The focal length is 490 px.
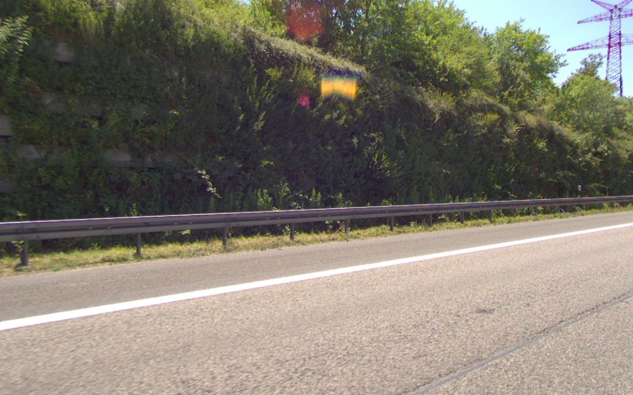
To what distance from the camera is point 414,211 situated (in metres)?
15.1

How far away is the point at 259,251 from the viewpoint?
9978 mm

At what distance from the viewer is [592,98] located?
36760 mm

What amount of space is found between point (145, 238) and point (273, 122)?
570cm

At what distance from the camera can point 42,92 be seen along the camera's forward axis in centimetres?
1102

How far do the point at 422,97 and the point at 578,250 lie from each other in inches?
453

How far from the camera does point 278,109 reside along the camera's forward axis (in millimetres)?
15273

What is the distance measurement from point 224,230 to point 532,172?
1956cm

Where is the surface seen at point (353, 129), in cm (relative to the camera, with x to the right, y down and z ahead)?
(139, -249, 1848)

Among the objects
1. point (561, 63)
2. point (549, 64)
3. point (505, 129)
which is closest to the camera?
point (505, 129)

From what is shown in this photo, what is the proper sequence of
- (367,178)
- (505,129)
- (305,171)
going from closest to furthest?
1. (305,171)
2. (367,178)
3. (505,129)

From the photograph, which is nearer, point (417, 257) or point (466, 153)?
point (417, 257)

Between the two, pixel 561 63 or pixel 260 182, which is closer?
pixel 260 182

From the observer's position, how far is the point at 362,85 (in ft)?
60.5

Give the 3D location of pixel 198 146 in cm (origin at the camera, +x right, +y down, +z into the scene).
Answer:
(-335, -139, 1361)

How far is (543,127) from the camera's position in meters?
29.3

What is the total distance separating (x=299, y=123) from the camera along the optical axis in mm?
16194

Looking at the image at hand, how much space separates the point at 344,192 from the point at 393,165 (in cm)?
262

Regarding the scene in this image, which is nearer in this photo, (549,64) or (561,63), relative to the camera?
(549,64)

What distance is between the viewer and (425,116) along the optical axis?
69.0ft

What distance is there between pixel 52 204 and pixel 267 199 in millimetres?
5343

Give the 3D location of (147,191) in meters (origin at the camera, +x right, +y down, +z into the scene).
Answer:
(-4.34, -0.16, 12.36)

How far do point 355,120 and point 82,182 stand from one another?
9.51 metres
